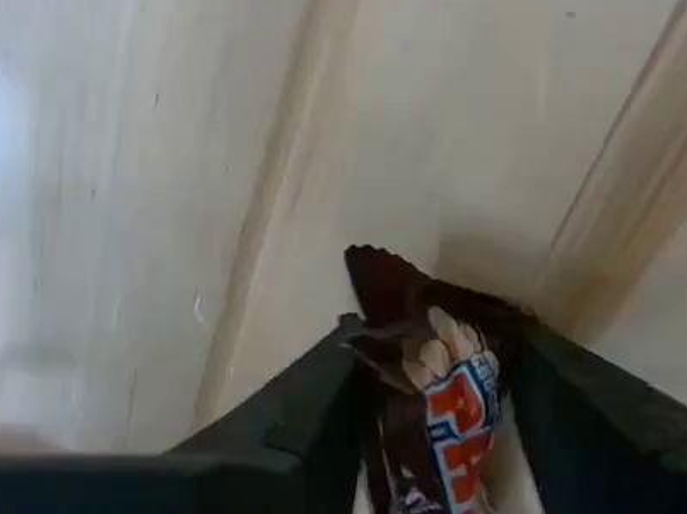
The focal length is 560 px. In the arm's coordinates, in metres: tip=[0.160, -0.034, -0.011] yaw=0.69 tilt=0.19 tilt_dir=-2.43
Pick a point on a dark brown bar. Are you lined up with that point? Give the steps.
Dark brown bar: at (426, 417)
Going straight down, the gripper lands at: (440, 339)
Offset right in the picture ≈ 0.001 m
Offset up in the picture ≈ -0.001 m
Picture right, in the arm's axes = (cos(yaw), sin(yaw)) = (cos(0.69), sin(0.69)) = (0.771, 0.637)
Picture up, in the arm's axes = (-sin(yaw), cos(yaw)) = (-0.637, 0.771)
Move = offset right × picture right + offset up × picture up = 0.001 × (0.771, 0.637) + (-0.001) × (-0.637, 0.771) = (0.001, 0.000) m
New position = tip + move = (0.160, -0.034) + (0.001, 0.000) = (0.161, -0.034) m
Distance to move = √(0.001² + 0.000²) = 0.001 m
Lined up (within 0.02 m)? 0.001 < 0.02, so yes
